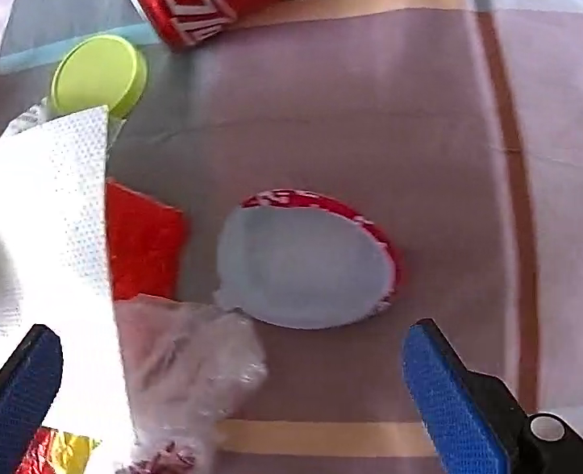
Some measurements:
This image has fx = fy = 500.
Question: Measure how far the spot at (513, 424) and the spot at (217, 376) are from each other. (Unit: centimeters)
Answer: 12.7 cm.

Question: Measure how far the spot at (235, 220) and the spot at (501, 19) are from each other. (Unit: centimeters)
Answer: 16.7 cm.

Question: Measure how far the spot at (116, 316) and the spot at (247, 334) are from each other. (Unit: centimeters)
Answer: 5.2 cm.

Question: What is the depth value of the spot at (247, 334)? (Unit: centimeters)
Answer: 19.5 cm.

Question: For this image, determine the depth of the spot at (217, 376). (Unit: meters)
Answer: 0.184 m.

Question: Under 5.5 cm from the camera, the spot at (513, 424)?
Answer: No.

